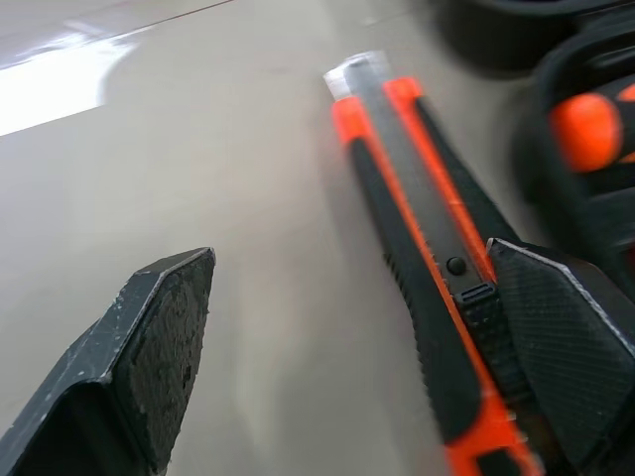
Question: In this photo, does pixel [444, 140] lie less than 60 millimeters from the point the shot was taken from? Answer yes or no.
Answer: No

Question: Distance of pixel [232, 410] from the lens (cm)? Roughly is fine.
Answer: 10 centimeters

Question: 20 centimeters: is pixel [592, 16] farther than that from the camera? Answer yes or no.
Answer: No

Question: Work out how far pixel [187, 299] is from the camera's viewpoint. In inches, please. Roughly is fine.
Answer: 3 inches

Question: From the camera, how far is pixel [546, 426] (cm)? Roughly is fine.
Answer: 8 centimeters

